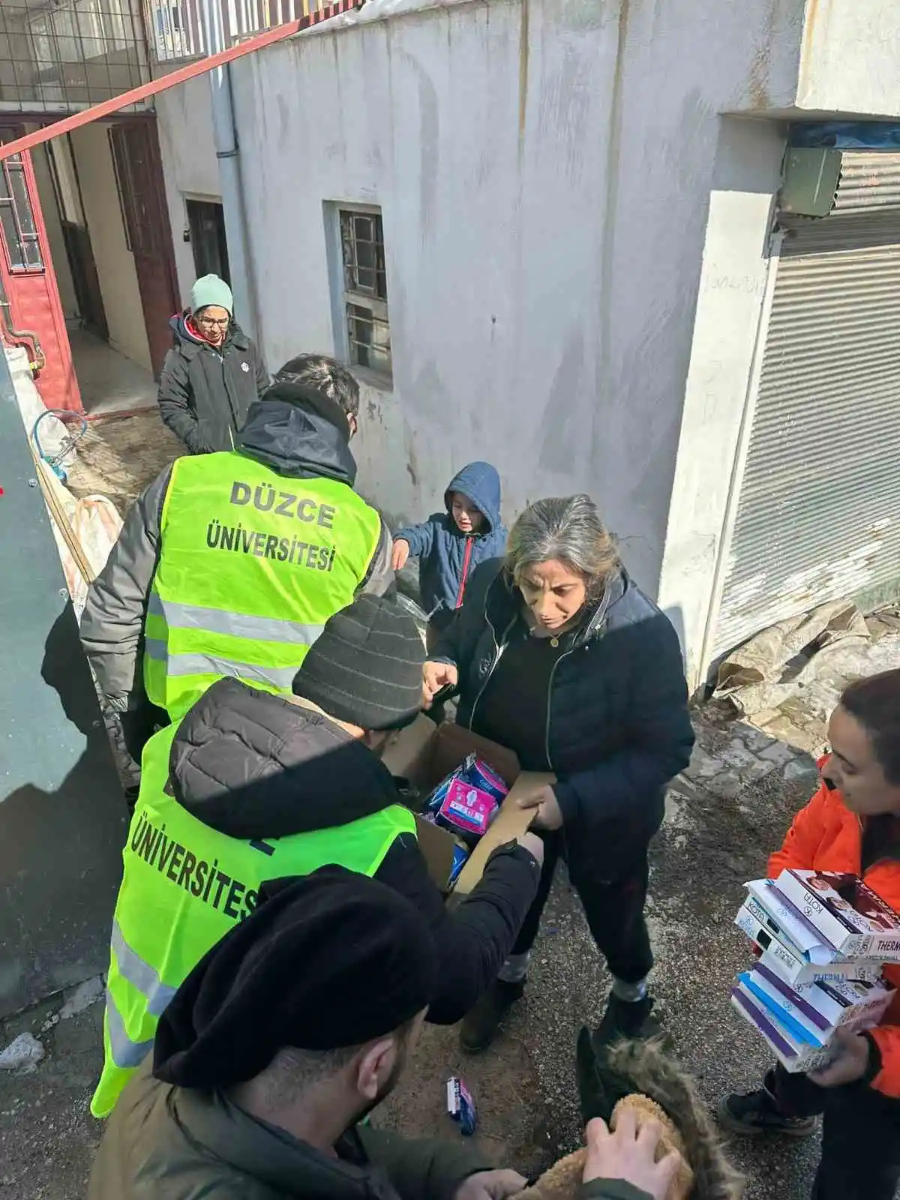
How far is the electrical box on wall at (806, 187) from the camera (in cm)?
325.2
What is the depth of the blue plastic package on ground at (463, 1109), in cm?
232.3
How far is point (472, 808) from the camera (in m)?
2.199
